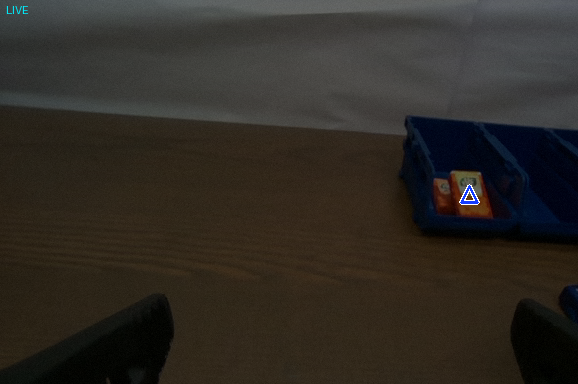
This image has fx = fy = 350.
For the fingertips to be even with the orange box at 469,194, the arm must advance 0.282 metres.
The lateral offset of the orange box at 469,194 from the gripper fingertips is 0.131 metres right.
